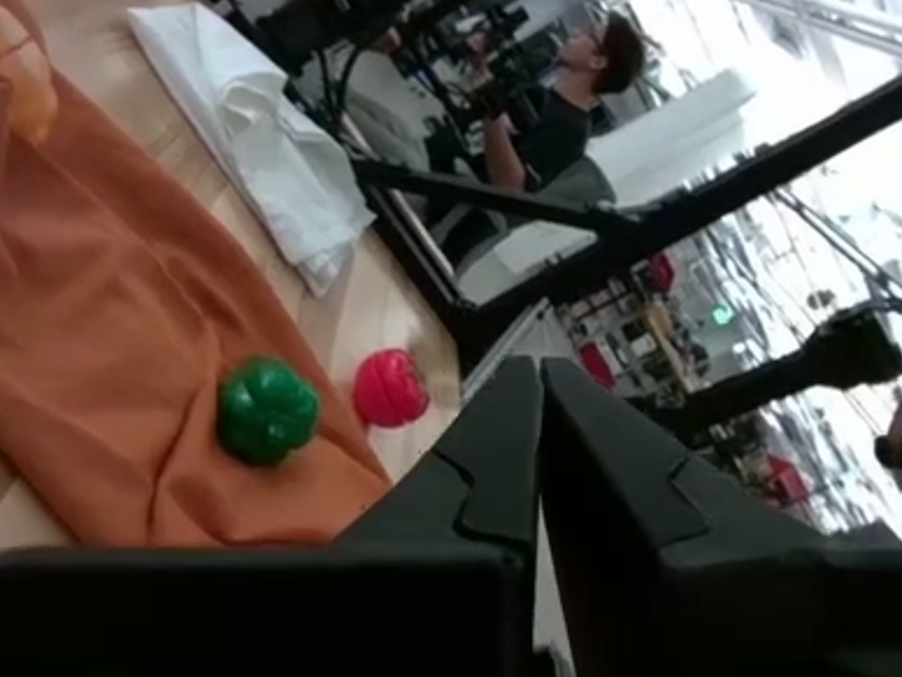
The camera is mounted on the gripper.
Question: Robot, how far forward along the gripper's pointing direction is the orange cloth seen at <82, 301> from your fingertips?
Answer: Around 0.190m

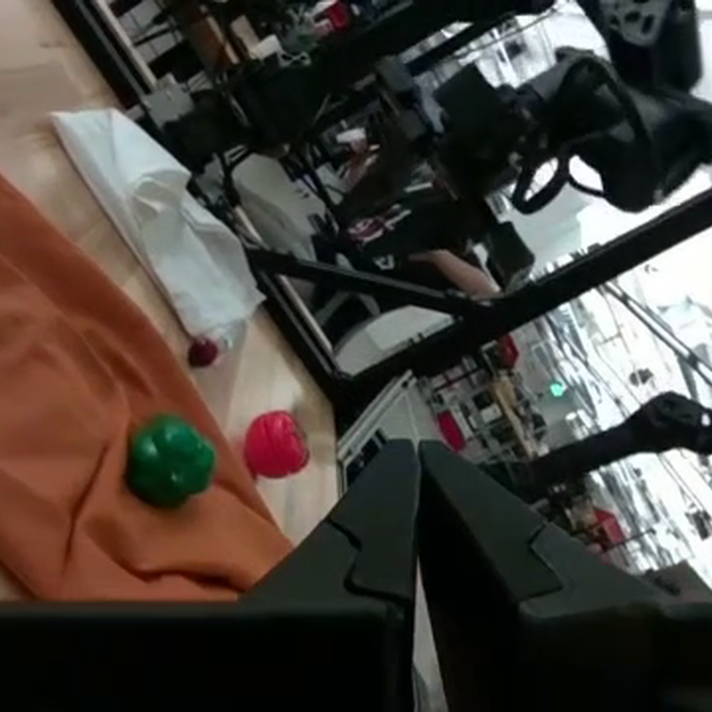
Question: Robot, how far forward along the gripper's pointing direction is the orange cloth seen at <4, 358> from your fingertips?
Answer: Around 0.190m

